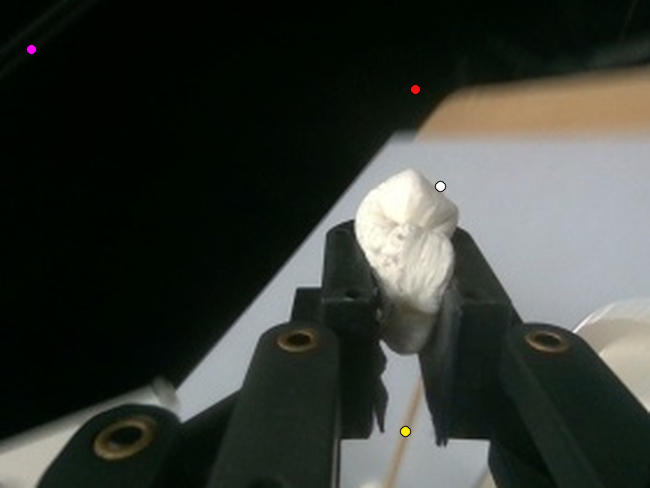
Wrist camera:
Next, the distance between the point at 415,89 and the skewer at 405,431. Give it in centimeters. 98.5cm.
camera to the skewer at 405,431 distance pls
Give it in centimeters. 30.2cm.
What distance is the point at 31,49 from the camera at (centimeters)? 82.1cm.
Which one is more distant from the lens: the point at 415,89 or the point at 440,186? The point at 415,89.
